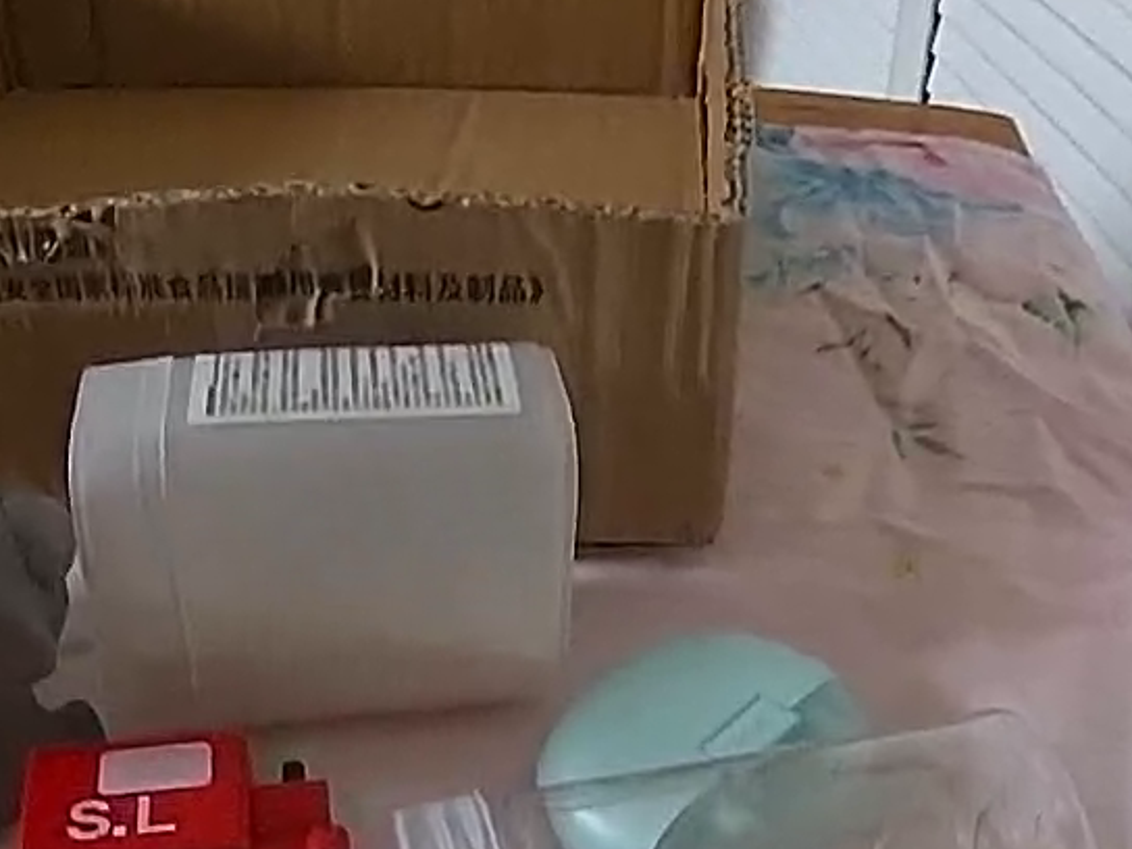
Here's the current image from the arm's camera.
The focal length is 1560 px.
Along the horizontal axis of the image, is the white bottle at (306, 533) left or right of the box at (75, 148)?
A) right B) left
A) right
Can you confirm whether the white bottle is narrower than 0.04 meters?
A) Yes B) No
B) No
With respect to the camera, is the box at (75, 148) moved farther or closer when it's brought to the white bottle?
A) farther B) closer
B) closer
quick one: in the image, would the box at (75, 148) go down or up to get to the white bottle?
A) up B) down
B) down
